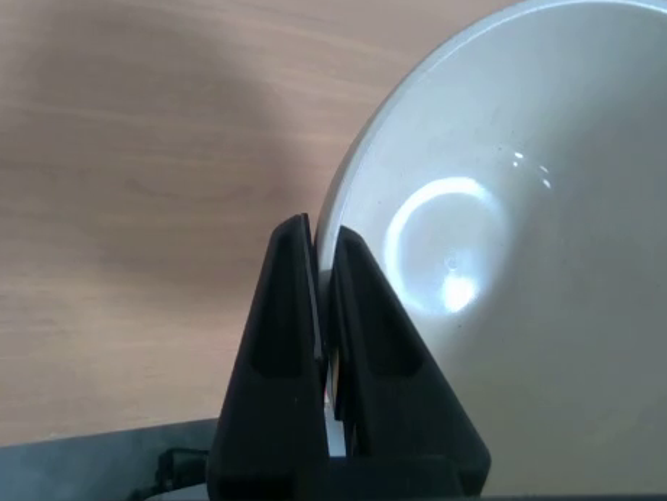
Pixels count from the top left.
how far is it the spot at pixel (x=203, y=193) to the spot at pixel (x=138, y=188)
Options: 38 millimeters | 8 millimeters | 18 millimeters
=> 38 millimeters
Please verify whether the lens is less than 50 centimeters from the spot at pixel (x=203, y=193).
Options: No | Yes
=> Yes
